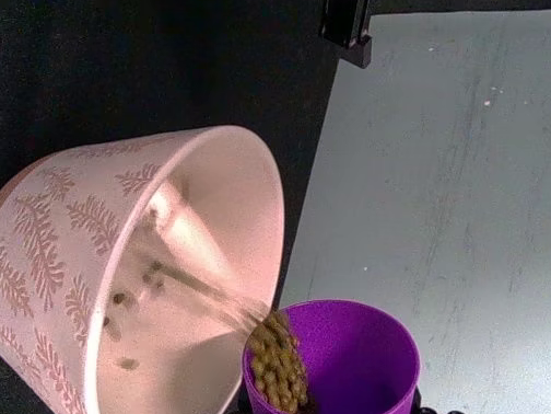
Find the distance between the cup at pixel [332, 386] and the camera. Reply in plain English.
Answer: About 6.3 inches from the camera.
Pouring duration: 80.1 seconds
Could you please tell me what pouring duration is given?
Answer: The pouring duration given is 80.1 seconds.
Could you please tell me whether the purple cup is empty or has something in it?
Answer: The purple cup has small, rounded pieces in it.
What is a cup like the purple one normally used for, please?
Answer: Holding drinks or small items
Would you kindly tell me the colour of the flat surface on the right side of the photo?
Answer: The flat surface on the right is grey.
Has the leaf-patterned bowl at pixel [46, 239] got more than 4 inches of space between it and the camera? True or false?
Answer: true
